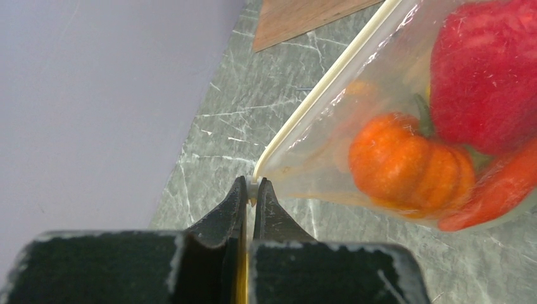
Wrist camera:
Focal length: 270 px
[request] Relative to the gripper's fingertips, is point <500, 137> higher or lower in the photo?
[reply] In the photo, point <500, 137> appears higher than the gripper's fingertips.
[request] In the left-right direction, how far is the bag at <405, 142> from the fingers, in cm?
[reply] Approximately 8.2 cm right.
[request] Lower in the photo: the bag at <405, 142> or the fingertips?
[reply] In the photo, the fingertips appear lower than the bag at <405, 142>.
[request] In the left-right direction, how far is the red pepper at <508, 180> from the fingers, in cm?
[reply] Approximately 14.9 cm right.
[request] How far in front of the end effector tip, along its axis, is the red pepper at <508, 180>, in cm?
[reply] Roughly 1.0 cm ahead of the tips.
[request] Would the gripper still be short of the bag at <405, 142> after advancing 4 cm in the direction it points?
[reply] No.
